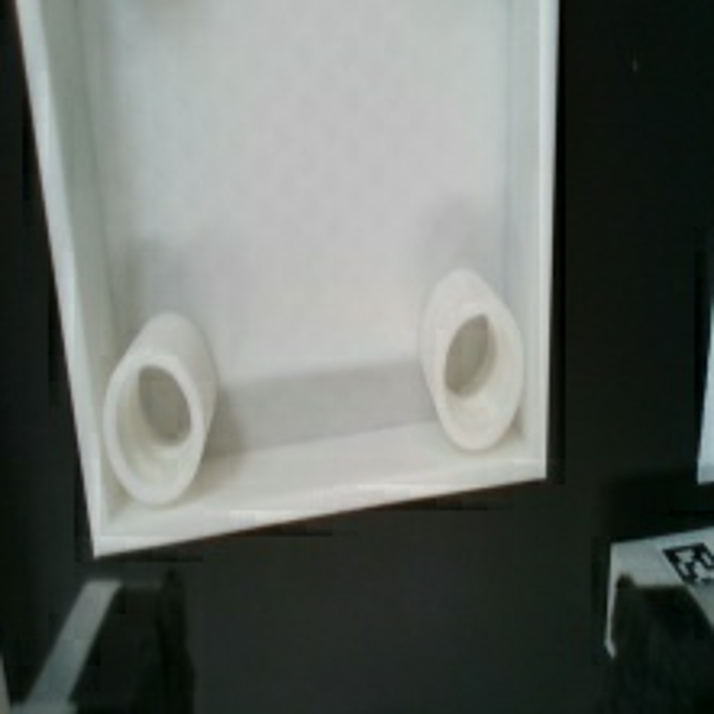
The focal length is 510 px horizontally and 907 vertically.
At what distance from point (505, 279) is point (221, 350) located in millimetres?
113

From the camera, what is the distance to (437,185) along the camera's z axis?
196mm

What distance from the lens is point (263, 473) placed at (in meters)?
0.196

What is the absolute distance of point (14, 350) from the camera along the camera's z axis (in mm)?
195

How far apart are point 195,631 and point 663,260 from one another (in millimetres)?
217

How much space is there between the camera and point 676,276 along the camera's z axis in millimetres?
214

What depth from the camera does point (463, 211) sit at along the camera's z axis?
0.650 ft

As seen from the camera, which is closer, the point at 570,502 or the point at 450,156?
the point at 450,156

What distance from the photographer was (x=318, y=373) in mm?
204

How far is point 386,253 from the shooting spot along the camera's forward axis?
0.651 ft

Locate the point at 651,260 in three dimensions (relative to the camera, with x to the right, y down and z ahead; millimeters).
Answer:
(123, -23, 212)

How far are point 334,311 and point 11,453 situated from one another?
0.130 metres

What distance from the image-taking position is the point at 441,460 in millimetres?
189

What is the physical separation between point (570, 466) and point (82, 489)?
0.205 m

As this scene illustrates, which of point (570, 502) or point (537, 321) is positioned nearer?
point (537, 321)

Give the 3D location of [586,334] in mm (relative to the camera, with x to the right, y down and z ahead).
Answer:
(97, -5, 215)

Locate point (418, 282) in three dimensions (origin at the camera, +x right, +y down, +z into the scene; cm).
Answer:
(2.4, -1.7, 20.1)

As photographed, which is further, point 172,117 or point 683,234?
point 683,234

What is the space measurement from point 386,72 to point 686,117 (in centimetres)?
12.2

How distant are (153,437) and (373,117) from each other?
0.354ft

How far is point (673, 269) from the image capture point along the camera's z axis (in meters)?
0.213
